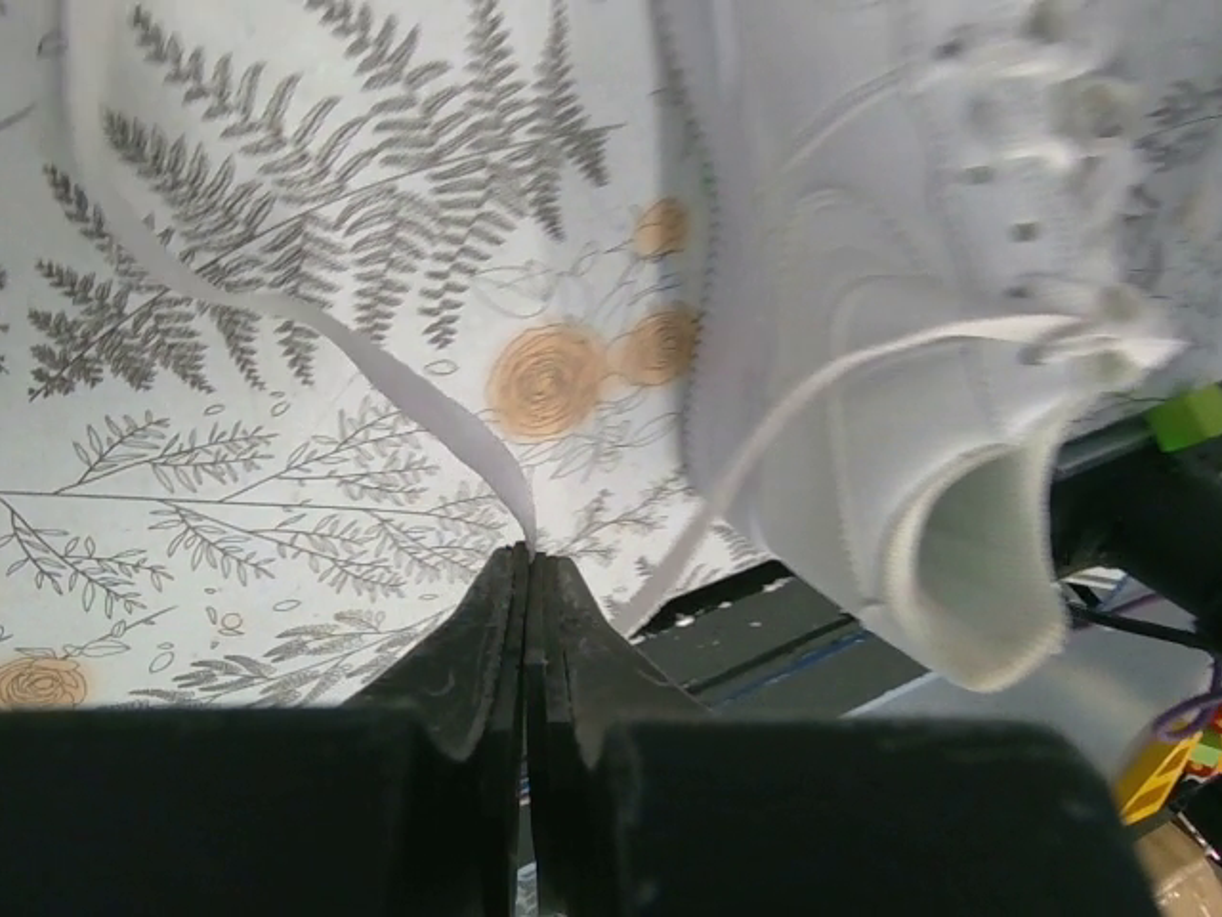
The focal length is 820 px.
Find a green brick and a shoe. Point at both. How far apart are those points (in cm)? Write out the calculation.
Green brick: at (1196, 419), depth ≈ 42.4 cm
Shoe: at (919, 306), depth ≈ 18.3 cm
Offset across the image ≈ 25.5 cm
Depth offset = 42.4 - 18.3 = 24.1 cm
Straight-line distance = √(offset across the image² + depth offset²) = √(25.5² + 24.1²) = 35.1 cm
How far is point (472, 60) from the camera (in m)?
0.20
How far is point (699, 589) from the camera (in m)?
0.34
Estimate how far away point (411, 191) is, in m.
0.21
